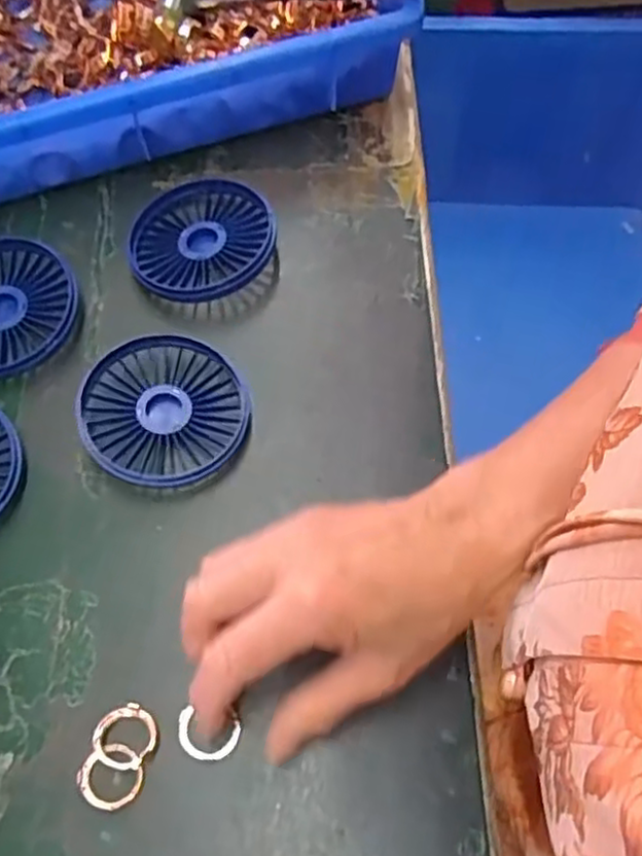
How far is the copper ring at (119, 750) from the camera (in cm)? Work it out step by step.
Edges: (124, 704), (124, 772)
True size ~ 3.1 cm
Apparent size = 772 - 704 = 68 px
Focal length ~ 730 px
Distance from the camera = focal length * true size / apparent size = 730 * 3.1 / 68 = 33.3 cm
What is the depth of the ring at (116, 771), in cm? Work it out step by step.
Edges: (76, 780), (143, 780)
True size ~ 3.0 cm
Apparent size = 143 - 76 = 67 px
Distance from the camera = focal length * true size / apparent size = 730 * 3.0 / 67 = 32.7 cm
